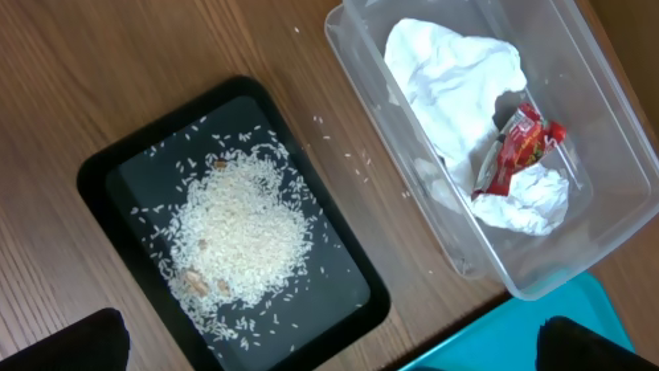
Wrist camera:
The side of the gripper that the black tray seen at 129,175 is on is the left.
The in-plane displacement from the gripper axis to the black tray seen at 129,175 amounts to 7.8 inches to the left and 4.0 inches down.
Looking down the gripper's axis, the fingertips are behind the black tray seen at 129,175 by 11.7 inches.
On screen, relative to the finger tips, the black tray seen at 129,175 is higher.
